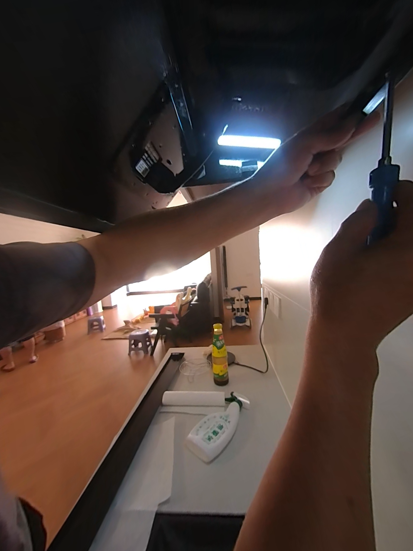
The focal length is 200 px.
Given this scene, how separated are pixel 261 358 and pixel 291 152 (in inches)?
37.64

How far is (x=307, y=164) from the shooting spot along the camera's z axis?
0.241 metres

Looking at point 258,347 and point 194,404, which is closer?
point 194,404

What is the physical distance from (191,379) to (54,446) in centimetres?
108.8

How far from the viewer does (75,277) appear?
23.5 cm

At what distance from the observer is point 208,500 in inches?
16.39

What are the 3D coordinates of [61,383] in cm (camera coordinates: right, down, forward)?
(-140.8, 106.6, 193.9)

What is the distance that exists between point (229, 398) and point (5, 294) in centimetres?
74.9

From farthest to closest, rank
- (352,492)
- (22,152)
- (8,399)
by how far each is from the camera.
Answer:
(8,399) → (22,152) → (352,492)

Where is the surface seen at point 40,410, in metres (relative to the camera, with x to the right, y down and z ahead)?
(-1.306, 1.080, 1.565)

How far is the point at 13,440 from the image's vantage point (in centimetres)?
124.5

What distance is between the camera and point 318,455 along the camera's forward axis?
12.2cm

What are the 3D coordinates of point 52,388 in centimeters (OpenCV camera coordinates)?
(-142.6, 106.9, 185.5)

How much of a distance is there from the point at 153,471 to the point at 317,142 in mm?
733

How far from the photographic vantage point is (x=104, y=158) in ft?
1.200

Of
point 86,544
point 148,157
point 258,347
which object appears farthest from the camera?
point 258,347

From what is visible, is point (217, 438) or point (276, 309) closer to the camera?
point (217, 438)

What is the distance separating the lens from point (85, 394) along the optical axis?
1.774 metres

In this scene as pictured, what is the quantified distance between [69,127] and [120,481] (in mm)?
732

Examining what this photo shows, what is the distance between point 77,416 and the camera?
1487 millimetres

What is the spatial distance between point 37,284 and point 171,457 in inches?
22.33

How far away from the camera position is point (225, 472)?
477mm
